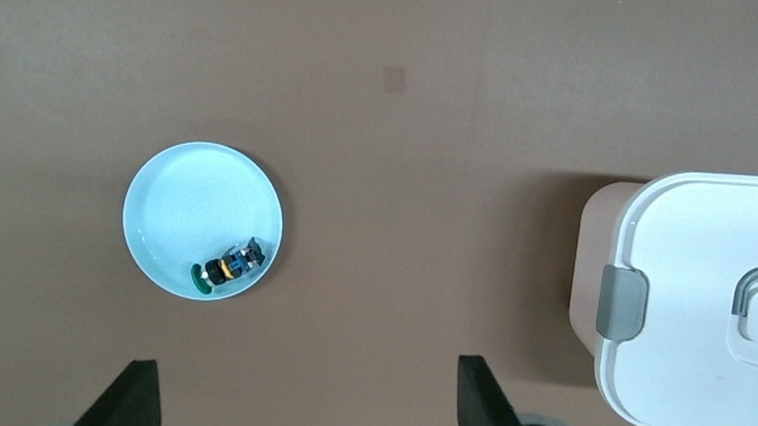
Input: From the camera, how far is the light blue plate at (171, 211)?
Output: Roughly 59.2 cm.
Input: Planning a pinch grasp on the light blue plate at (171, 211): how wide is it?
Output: Roughly 18.5 cm.
